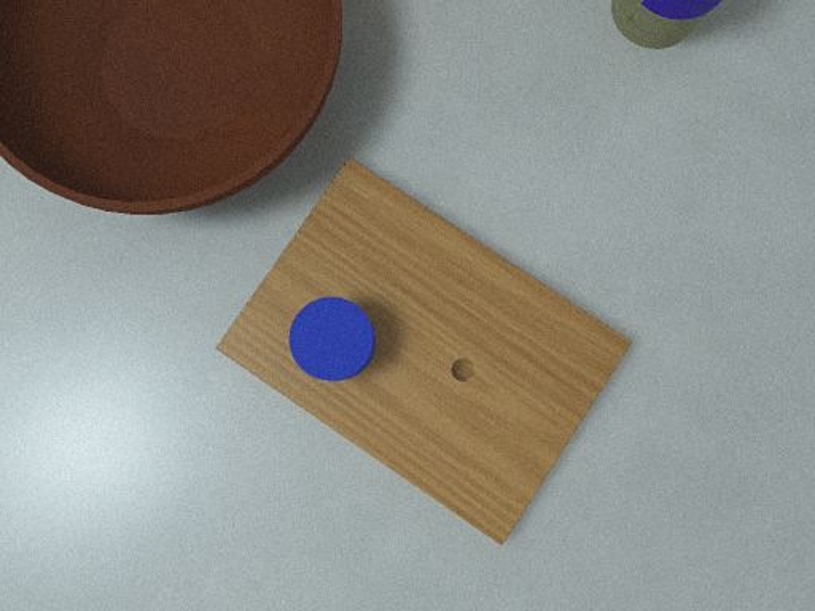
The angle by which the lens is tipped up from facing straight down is 6°.
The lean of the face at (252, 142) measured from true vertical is 60°.
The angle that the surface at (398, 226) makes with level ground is 0°.
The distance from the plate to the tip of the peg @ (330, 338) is 22 mm.
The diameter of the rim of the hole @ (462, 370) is 10 mm.
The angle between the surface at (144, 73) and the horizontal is 0°.
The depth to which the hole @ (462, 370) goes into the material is 6 mm.
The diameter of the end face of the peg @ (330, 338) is 35 mm.
